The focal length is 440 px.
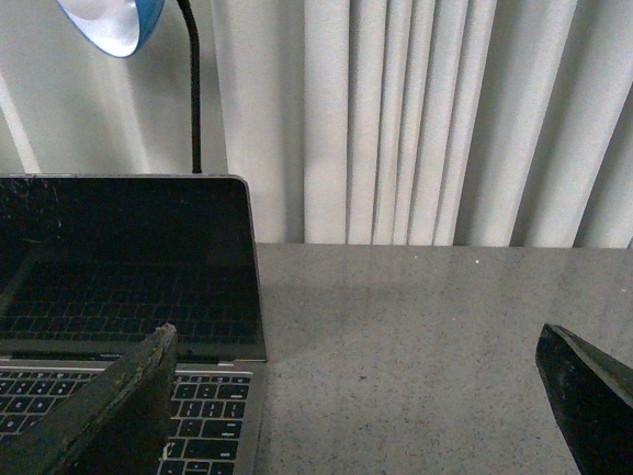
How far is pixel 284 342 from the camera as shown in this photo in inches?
18.24

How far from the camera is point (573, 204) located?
59.0 centimetres

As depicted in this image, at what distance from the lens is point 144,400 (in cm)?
8.1

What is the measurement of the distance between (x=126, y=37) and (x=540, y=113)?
0.46 meters

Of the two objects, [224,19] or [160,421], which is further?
[224,19]

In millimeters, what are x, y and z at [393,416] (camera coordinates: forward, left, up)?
(383, -68, -158)

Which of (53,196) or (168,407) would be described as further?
(53,196)

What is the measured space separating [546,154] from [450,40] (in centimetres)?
22.1

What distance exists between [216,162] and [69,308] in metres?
0.28

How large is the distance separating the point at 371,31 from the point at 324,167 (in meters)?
0.17

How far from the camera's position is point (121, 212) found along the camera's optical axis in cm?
31.4

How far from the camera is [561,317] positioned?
19.53 inches

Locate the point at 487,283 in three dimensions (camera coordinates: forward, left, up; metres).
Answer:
(0.551, -0.216, -0.058)

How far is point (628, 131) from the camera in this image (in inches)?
21.59

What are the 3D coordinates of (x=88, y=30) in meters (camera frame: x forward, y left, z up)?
(0.388, 0.205, 0.186)

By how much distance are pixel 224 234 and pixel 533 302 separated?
388mm

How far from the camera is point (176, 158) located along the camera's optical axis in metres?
0.59

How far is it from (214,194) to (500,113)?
41.1cm

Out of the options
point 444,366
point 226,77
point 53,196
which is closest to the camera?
point 53,196

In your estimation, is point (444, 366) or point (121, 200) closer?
point (121, 200)

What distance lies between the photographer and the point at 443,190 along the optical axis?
58.6 cm

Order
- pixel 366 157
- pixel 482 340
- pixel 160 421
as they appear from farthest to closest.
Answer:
1. pixel 366 157
2. pixel 482 340
3. pixel 160 421

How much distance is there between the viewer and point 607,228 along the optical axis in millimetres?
615
